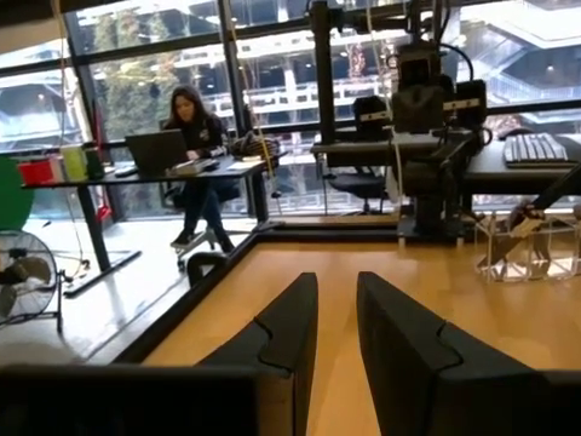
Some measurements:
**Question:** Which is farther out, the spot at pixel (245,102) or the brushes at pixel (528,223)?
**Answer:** The spot at pixel (245,102) sits farther back.

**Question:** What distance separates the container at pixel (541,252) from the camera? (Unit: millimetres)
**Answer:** The depth is 603mm.

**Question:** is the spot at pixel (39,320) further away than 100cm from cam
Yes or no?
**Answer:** Yes.

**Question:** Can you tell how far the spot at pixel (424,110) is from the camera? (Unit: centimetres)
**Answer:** The camera is 55.8cm from the spot at pixel (424,110).

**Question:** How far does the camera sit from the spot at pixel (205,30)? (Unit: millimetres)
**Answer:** Close to 3487mm.

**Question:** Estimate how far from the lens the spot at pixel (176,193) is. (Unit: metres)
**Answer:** The camera is 3.213m from the spot at pixel (176,193).

